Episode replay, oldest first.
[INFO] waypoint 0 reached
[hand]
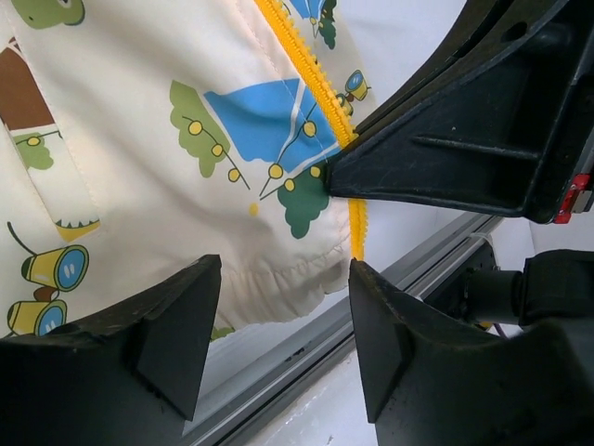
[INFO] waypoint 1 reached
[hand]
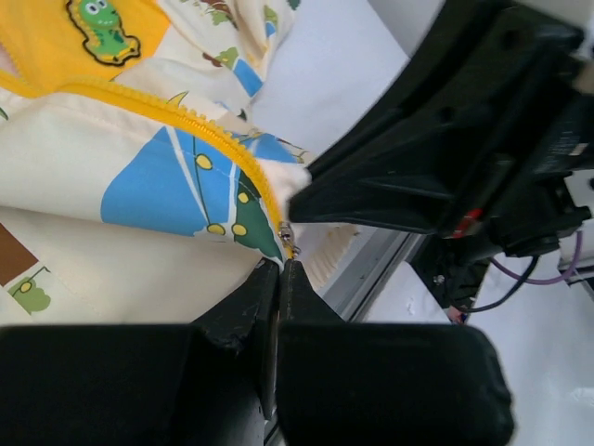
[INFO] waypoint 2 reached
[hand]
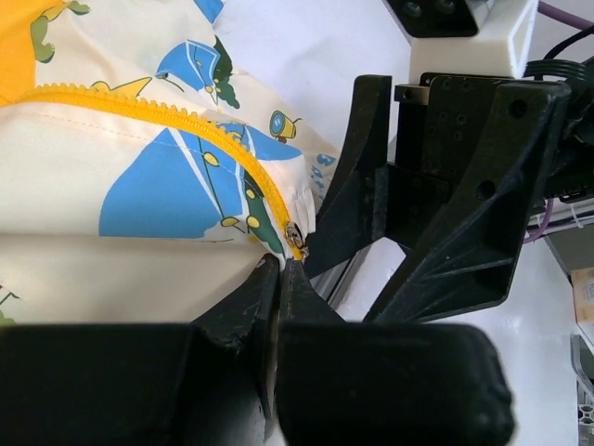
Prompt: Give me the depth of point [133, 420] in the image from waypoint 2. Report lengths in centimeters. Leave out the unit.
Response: 2.9

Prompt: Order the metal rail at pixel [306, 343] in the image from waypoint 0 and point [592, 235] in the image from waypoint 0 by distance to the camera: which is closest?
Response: metal rail at pixel [306, 343] in the image from waypoint 0

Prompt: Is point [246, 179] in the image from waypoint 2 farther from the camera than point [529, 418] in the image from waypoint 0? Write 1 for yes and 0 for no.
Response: 1

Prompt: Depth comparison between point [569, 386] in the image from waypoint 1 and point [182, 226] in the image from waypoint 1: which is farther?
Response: point [569, 386] in the image from waypoint 1

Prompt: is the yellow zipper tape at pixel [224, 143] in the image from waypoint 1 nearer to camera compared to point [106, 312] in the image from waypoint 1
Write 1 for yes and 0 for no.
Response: 1

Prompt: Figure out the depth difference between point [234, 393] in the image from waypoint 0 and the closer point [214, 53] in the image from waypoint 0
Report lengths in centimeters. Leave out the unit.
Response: 10.8

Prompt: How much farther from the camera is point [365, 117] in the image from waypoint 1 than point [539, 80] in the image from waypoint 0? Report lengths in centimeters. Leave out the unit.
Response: 3.7

